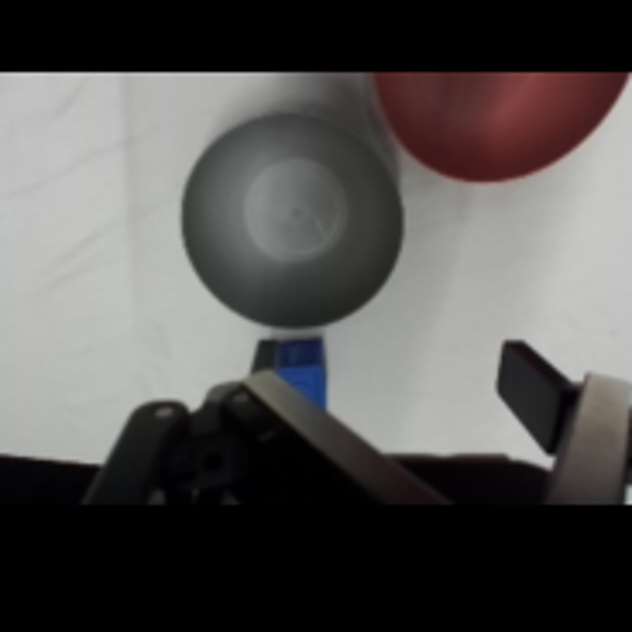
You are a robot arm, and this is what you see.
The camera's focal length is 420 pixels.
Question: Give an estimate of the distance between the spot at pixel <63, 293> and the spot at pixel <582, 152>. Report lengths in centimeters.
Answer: 50.4

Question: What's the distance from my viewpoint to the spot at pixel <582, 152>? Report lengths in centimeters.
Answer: 35.5

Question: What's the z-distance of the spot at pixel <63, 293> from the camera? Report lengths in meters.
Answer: 0.418

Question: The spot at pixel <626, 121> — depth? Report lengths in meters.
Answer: 0.344

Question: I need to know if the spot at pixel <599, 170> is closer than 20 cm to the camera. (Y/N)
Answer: N

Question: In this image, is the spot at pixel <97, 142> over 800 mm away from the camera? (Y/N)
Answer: N

